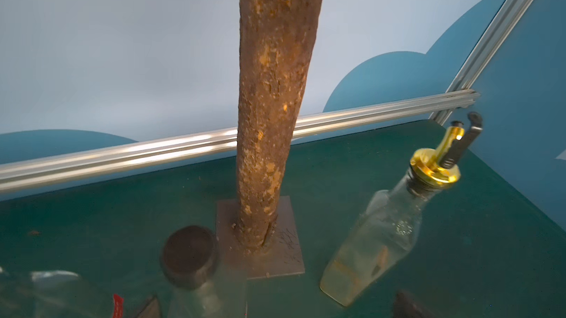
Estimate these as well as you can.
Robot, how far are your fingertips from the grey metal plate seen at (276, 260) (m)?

The fingertips are 0.302 meters from the grey metal plate seen at (276, 260).

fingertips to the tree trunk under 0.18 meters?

Yes.

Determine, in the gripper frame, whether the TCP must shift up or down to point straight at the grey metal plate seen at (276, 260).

For pointing at the grey metal plate seen at (276, 260), the required vertical shift in the gripper frame is down.

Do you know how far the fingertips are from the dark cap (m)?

About 0.046 meters.

